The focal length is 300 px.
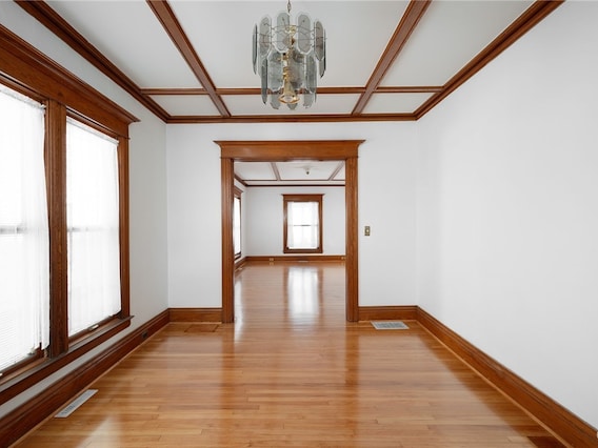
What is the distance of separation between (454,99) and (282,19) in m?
2.13

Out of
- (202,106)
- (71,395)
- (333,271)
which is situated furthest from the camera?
(333,271)

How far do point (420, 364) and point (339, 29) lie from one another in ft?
9.37

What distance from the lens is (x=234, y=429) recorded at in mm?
1873

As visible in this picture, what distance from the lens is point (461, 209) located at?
9.31 ft

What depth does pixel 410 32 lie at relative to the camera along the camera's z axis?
2.12m

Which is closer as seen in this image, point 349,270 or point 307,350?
point 307,350

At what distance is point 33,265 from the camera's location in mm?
1948

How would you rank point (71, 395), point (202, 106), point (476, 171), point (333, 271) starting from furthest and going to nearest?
point (333, 271) → point (202, 106) → point (476, 171) → point (71, 395)

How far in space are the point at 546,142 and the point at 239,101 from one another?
2.81 m

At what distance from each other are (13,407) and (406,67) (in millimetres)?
3725

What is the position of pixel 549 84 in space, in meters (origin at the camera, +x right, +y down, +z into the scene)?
(1.58, -0.88, 1.87)

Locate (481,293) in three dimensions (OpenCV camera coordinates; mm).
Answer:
(1563, 599, 2538)

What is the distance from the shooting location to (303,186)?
10140 millimetres

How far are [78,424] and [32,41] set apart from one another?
2454mm

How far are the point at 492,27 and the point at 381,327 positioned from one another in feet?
10.1

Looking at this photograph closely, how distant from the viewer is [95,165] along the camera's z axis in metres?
2.57

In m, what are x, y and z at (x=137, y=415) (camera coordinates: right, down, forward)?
(-1.08, 1.29, 2.02)

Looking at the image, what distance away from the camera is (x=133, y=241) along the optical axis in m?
3.12

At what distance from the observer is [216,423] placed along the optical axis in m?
1.94

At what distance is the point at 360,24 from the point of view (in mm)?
2091

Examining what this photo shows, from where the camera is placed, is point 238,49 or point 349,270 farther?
point 349,270

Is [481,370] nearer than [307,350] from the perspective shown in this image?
Yes
